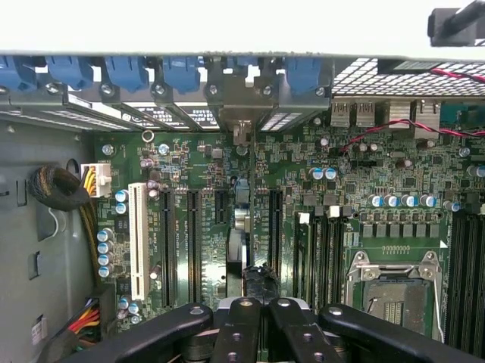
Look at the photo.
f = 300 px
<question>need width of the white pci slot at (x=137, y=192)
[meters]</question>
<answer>0.013 m.</answer>
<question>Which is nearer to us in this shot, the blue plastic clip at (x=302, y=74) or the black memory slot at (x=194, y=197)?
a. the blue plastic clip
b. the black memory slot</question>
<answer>a</answer>
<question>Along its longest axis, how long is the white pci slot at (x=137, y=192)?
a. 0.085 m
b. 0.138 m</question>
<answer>a</answer>
